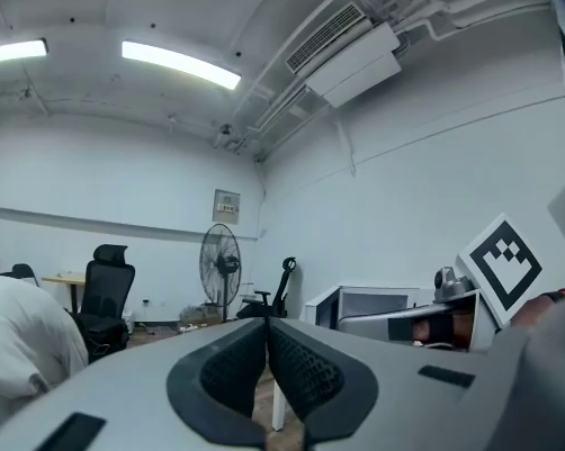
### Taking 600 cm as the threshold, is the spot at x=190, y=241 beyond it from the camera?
no

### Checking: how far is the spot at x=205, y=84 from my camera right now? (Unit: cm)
192.8 cm.

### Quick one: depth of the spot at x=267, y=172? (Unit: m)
3.487 m.

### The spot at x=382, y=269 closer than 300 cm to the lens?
yes

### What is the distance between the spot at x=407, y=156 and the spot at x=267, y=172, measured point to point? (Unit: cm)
I'd say 260.1 cm.

